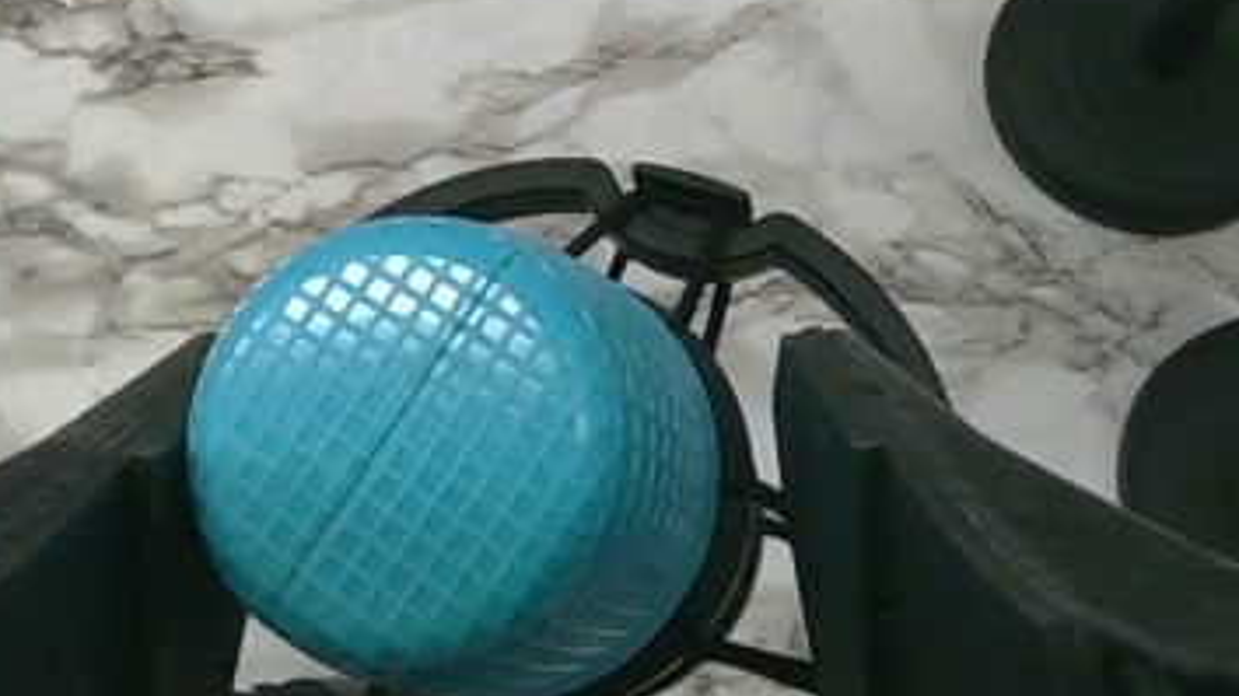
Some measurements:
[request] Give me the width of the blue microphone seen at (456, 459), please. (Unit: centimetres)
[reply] 4.9 centimetres.
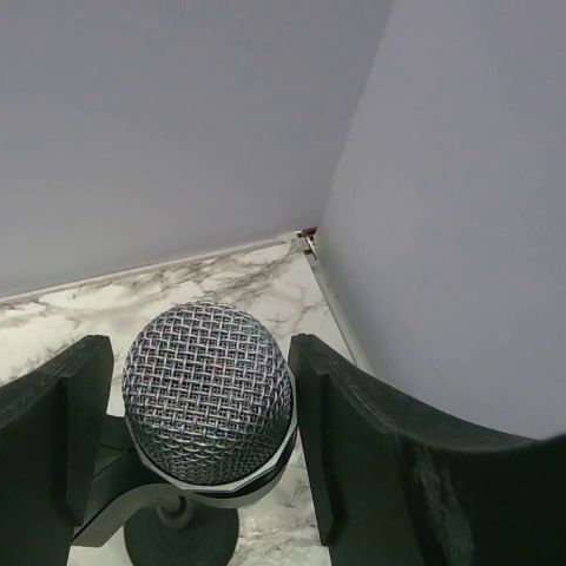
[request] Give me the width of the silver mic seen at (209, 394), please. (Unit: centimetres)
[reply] 4.6 centimetres.
